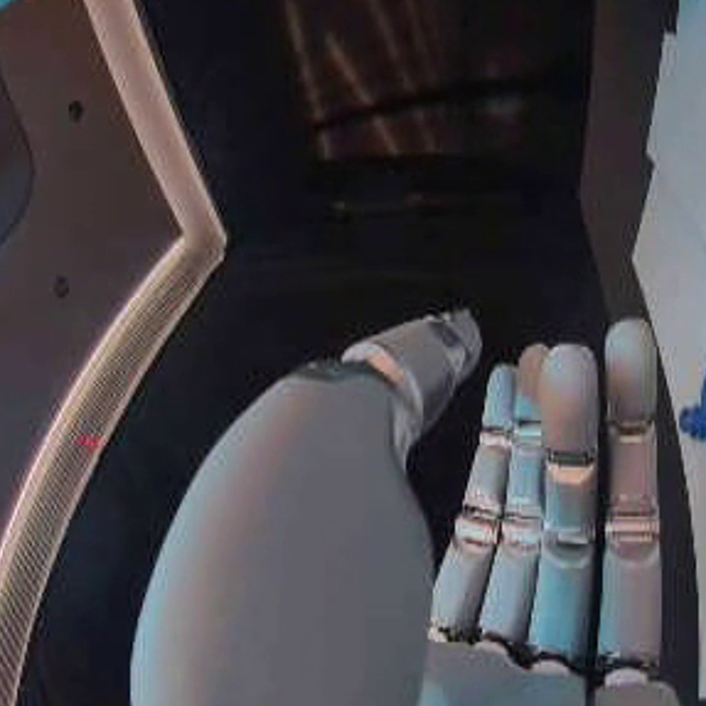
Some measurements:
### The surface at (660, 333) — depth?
It's roughly 25 cm from the lens.

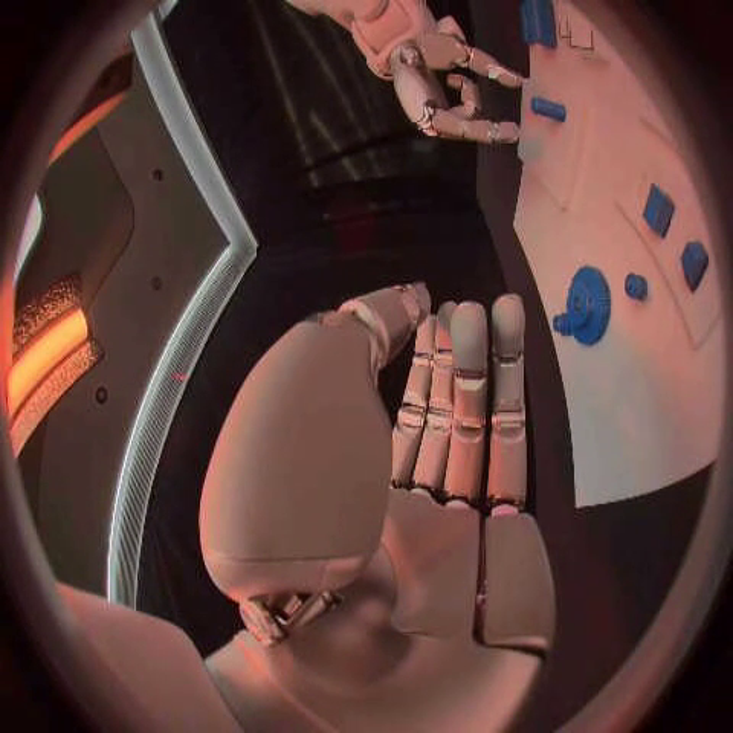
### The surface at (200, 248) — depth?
It's roughly 102 cm from the lens.

